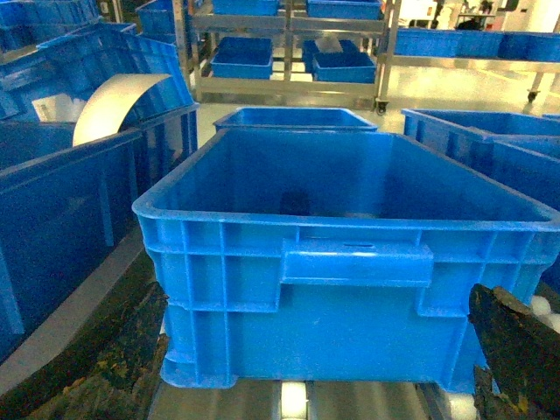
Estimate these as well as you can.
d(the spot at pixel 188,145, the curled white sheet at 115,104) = 40 centimetres
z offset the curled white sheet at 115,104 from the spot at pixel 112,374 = 48 centimetres
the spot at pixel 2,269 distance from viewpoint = 32 centimetres
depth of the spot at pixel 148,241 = 25 centimetres
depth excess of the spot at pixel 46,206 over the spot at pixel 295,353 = 8 centimetres
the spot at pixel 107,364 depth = 7 centimetres
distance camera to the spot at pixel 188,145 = 95 centimetres
